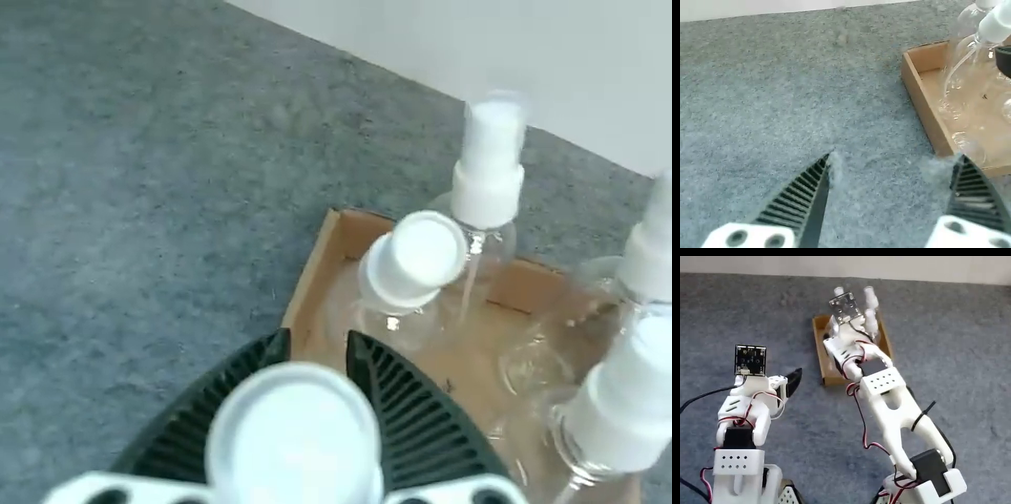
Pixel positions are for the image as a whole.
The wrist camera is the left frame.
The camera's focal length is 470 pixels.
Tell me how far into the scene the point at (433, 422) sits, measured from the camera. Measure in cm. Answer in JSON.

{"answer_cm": 9.3}

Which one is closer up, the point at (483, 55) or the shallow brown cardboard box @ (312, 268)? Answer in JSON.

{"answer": "shallow brown cardboard box @ (312, 268)"}

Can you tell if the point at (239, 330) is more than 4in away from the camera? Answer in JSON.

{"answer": true}

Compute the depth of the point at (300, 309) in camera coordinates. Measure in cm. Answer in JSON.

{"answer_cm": 21.7}

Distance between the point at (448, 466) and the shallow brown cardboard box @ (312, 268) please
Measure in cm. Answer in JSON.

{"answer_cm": 15.0}

